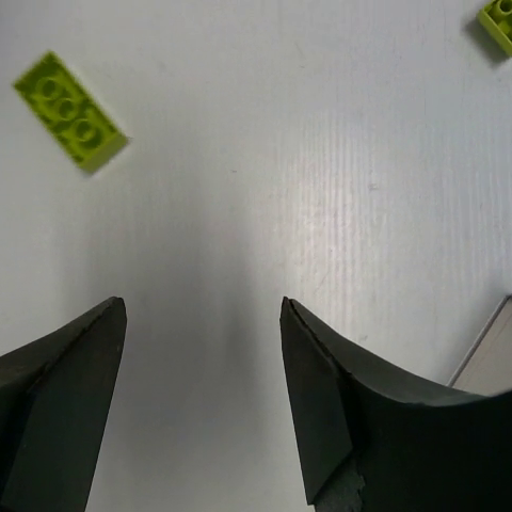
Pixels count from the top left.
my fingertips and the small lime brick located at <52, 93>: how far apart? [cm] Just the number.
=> 17.3
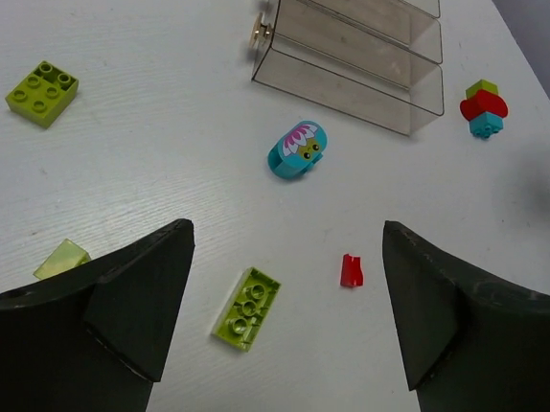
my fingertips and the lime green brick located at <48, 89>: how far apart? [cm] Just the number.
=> 28.0
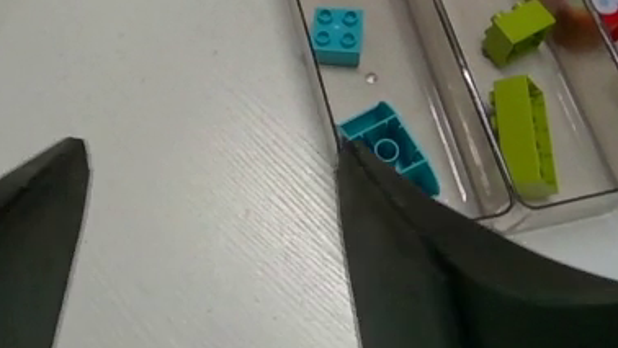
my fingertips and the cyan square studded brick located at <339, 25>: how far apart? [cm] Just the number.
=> 27.8
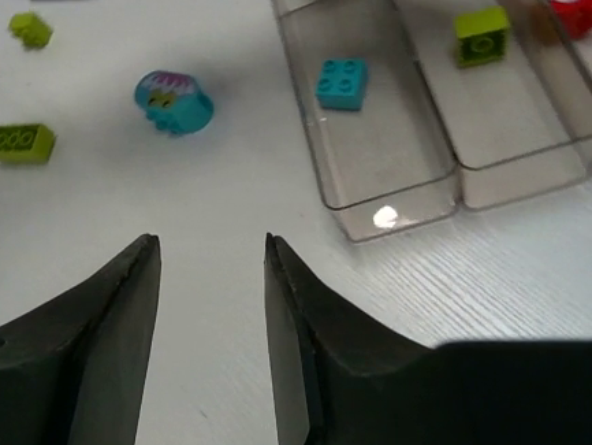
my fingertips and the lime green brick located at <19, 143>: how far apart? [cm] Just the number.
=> 41.1
